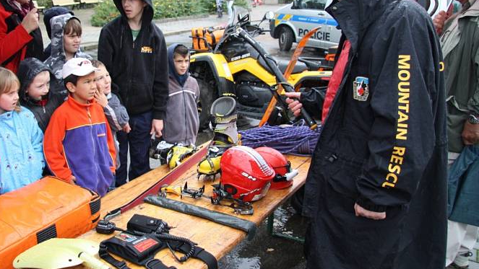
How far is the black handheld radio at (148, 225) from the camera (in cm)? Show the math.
Edges: (127, 222), (170, 227)
Physical size ~ 22.2 cm
Size in pixels = sqrt((170 - 127)**2 + (227 - 222)**2) = 43 px
Focal length ~ 440 px
Depth = focal length * physical size / size in pixels = 440 * 22.2 / 43 = 227.2 cm
